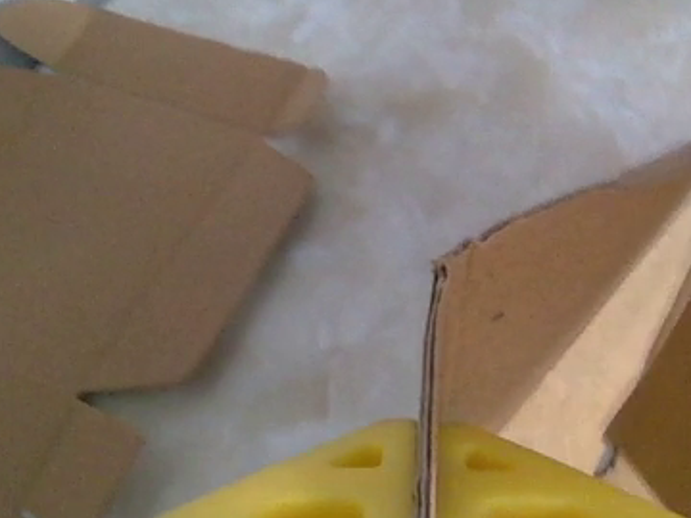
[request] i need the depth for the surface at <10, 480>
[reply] 32.7 cm from the camera.
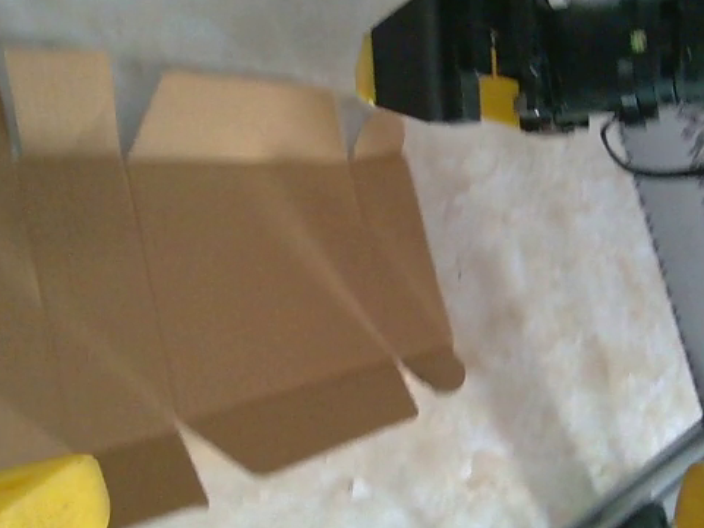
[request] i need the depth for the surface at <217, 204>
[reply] 34.2 cm from the camera.
